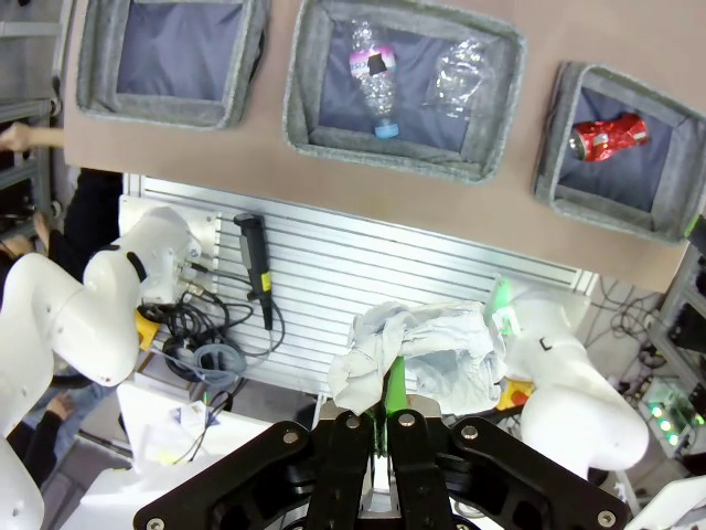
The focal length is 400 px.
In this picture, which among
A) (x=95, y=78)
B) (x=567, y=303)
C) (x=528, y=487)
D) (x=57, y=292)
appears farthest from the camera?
(x=567, y=303)

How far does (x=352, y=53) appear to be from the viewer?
1.539 feet

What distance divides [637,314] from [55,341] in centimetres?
211.6

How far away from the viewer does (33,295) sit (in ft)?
1.39

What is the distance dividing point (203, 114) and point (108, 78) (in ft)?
0.65

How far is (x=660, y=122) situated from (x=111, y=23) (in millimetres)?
911

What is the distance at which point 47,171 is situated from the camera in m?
1.43

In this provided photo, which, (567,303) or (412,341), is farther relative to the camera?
(567,303)

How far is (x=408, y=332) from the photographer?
0.14m

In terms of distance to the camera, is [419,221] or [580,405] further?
[419,221]

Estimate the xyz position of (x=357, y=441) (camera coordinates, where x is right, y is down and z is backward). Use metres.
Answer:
(0.000, 0.046, -0.102)

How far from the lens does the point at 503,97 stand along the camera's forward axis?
47.5 centimetres

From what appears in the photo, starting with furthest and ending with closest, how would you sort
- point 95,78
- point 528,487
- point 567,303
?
point 567,303 > point 95,78 > point 528,487

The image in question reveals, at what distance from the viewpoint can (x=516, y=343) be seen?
0.74m

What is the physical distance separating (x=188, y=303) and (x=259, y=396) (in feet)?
0.99

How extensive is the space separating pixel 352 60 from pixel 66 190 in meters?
1.75

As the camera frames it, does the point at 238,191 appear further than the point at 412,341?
Yes

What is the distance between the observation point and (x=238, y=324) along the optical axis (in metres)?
0.88

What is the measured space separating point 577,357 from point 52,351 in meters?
0.84

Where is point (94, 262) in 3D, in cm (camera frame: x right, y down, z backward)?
(-44.4, -1.5, -57.5)

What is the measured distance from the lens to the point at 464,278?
31.66 inches

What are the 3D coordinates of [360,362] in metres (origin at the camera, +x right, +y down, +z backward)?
(0.001, 0.031, -0.132)

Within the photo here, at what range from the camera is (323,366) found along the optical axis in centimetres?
92.3
